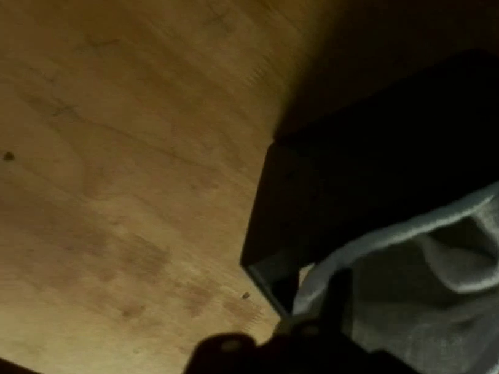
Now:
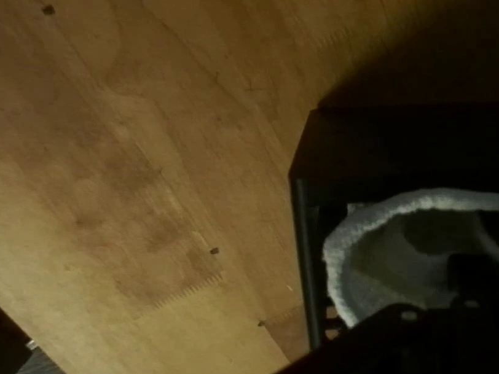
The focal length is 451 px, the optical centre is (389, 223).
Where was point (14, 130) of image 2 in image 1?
[37, 263]
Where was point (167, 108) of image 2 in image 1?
[146, 195]
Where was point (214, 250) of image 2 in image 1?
[246, 294]
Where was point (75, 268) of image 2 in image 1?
[142, 350]
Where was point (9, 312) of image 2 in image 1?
out of view
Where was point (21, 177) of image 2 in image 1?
[63, 297]
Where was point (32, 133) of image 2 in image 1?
[52, 260]
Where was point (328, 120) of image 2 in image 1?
[282, 158]
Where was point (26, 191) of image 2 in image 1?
[72, 306]
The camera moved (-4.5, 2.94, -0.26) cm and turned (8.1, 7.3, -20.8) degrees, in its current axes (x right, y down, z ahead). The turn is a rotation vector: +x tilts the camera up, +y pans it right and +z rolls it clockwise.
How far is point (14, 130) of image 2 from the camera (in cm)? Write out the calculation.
In image 1: (37, 263)
Lens distortion: small
Corrected for the turn = (37, 263) rotated by (-8.1, -7.3, 20.8) degrees = (-68, 180)
Disparity in x = -68 - 14 = -82 px
Pixels from centre = -68 - 389 = -457 px
Depth = (focal length * move right - pixels from centre * move ahead) / disparity = (451 * (-4.5) - (-457) * (-0.26)) / (-82) = (-2029.5 - 118.82) / (-82) = -2148.32 / (-82) = 26.2 cm
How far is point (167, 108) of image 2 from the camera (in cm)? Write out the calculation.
In image 1: (146, 195)
Lens distortion: small
Corrected for the turn = (146, 195) rotated by (-8.1, -7.3, 20.8) degrees = (88, 157)
Disparity in x = 88 - 167 = -79 px
Pixels from centre = 88 - 389 = -301 px
Depth = (focal length * move right - pixels from centre * move ahead) / disparity = (451 * (-4.5) - (-301) * (-0.26)) / (-79) = (-2029.5 - 78.26) / (-79) = -2107.76 / (-79) = 26.7 cm
